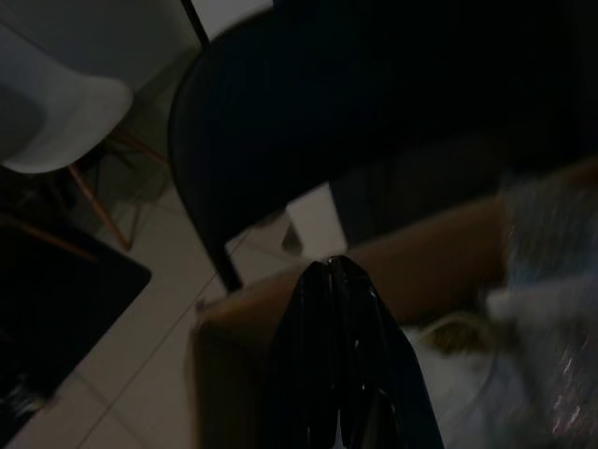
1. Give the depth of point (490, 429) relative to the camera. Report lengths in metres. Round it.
Approximately 0.29 metres
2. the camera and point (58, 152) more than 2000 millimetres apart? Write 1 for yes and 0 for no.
0
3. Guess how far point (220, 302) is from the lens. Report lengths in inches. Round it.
Approximately 14 inches
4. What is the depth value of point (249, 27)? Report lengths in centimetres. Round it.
Approximately 36 centimetres
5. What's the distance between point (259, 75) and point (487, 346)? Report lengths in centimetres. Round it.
Approximately 32 centimetres
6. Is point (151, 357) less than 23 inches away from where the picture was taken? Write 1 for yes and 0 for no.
0
